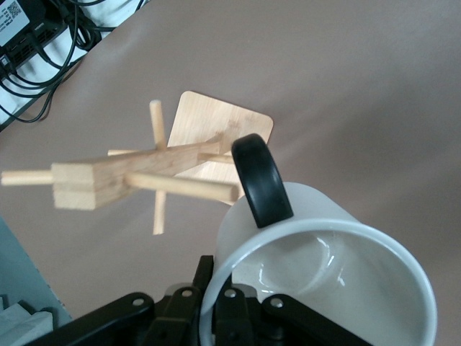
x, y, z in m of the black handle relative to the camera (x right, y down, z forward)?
(0.009, -0.003, 0.110)

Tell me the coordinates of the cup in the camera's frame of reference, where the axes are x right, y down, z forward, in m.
(0.039, 0.045, 0.192)

